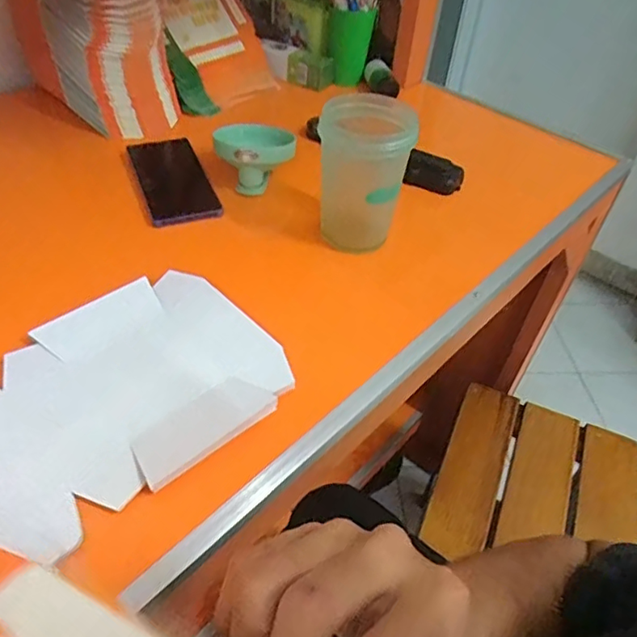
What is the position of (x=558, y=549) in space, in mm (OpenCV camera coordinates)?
(173, 166, 395)

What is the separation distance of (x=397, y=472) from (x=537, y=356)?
585 millimetres

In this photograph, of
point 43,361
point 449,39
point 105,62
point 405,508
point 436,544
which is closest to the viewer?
point 43,361

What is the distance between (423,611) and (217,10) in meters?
0.874

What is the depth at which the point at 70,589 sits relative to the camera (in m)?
0.158

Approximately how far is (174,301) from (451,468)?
1.823 ft

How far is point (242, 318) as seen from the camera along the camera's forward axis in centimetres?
46.1

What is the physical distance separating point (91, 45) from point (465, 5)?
1812 mm

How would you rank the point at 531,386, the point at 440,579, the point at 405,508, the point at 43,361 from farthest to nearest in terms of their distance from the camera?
the point at 531,386 → the point at 405,508 → the point at 43,361 → the point at 440,579

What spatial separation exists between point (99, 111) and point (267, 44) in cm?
33.6

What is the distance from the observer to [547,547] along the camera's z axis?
0.393 m

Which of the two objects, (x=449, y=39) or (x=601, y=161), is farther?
(x=449, y=39)

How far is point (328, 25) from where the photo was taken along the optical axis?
852 millimetres

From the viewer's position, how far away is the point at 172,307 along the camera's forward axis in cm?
47.1

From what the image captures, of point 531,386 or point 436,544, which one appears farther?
point 531,386

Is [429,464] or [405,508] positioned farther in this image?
[429,464]

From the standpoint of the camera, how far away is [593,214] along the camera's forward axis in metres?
0.752

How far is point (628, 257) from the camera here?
178.1 cm

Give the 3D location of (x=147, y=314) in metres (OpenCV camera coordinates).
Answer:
(-0.145, -0.004, 0.466)

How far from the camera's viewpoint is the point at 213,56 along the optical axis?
0.817m

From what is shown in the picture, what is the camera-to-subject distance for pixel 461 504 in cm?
80.3

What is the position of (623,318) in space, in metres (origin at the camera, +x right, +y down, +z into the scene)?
(0.975, 0.001, 1.750)

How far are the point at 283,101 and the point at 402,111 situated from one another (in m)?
0.406
